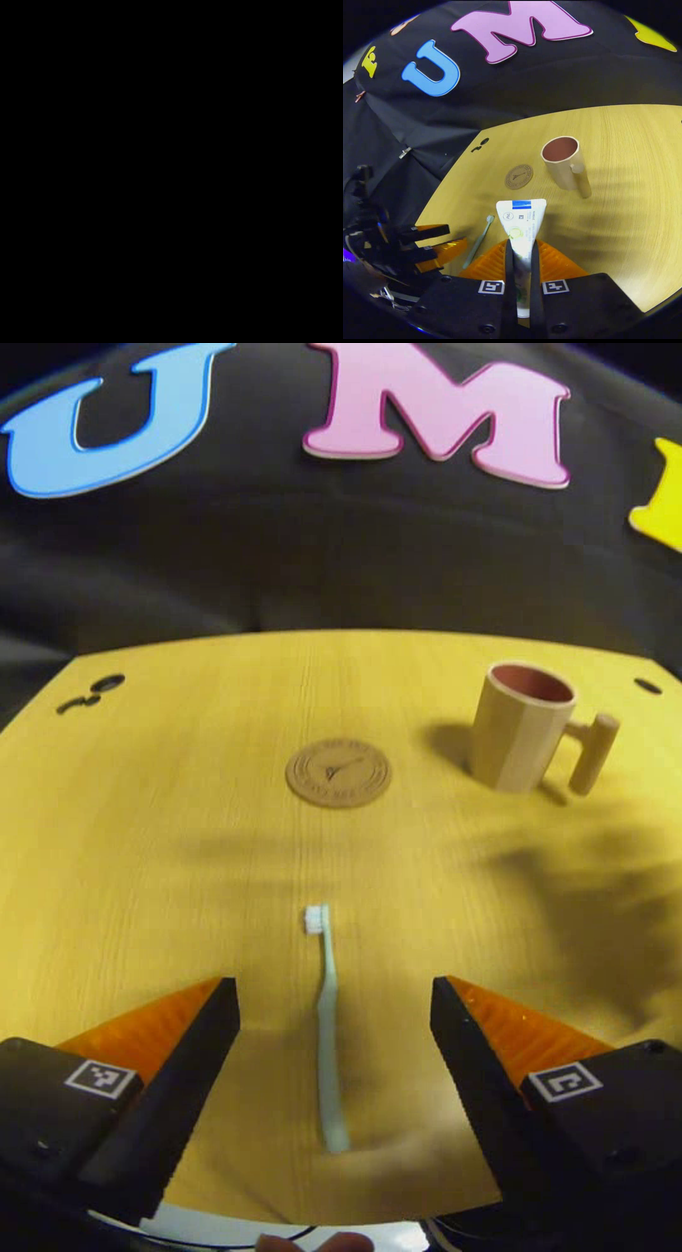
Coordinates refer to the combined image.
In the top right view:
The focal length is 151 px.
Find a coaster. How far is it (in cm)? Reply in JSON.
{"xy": [518, 177], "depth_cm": 43.5}
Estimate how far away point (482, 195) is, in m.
0.463
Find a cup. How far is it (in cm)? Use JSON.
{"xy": [561, 163], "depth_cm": 26.0}
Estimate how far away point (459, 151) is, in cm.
101.6
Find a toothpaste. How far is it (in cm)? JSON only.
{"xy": [521, 226], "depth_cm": 13.6}
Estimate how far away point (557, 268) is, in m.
0.083
